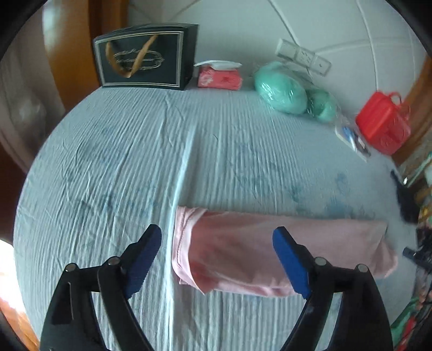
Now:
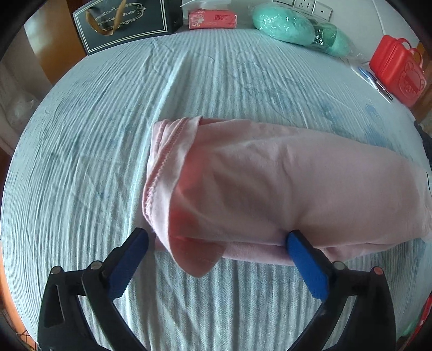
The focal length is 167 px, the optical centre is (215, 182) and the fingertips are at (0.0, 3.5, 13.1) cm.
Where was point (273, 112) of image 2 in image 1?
[254, 200]
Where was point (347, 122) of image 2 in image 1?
[311, 200]
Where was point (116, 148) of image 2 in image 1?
[147, 218]
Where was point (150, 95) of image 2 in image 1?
[169, 174]
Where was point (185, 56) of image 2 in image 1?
[195, 131]
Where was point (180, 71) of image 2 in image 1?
[191, 153]
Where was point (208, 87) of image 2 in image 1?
[211, 174]
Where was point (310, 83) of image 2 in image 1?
[290, 164]
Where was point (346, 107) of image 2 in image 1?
[315, 184]
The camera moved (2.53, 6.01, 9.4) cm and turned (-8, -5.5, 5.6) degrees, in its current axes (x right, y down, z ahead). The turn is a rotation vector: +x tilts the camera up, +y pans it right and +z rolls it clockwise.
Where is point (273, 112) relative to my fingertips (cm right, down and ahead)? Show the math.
In image 1: (254, 200)
Lens distortion: too large to triangulate
Estimated depth ≈ 15.8 cm
Right of the camera ≈ 6.2 cm
Down from the camera ≈ -7.5 cm
Offset = (right, down, depth) − fingertips = (6.2, -7.5, 15.8) − (0.0, 3.5, 13.1) = (6.2, -11.0, 2.7) cm
If I closed now, would that point be between the fingertips? no
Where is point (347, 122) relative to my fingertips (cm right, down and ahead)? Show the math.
In image 1: (311, 200)
Lens distortion: too large to triangulate
Estimated depth ≈ 16.3 cm
Right of the camera ≈ 18.1 cm
Down from the camera ≈ -8.2 cm
Offset = (right, down, depth) − fingertips = (18.1, -8.2, 16.3) − (0.0, 3.5, 13.1) = (18.1, -11.7, 3.2) cm
If I closed now, would that point be between the fingertips? no
